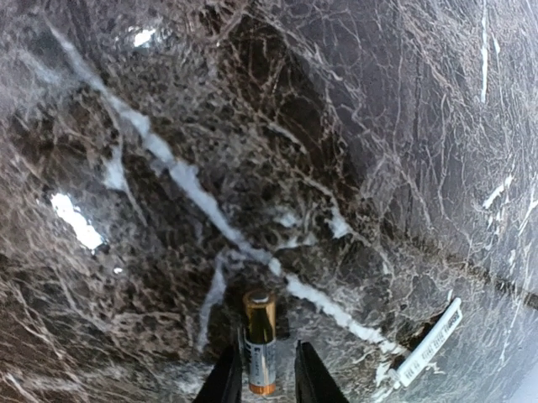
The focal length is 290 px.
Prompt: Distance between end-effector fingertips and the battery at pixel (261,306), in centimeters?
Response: 2.5 centimeters

